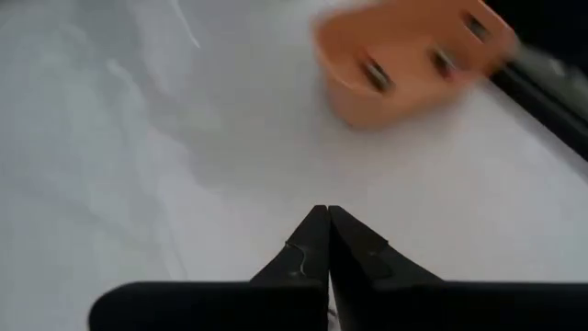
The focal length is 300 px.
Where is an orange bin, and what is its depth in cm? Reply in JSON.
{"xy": [395, 31], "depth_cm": 30.3}
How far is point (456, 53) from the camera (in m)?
0.282
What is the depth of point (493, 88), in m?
0.283
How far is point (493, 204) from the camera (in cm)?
22.9
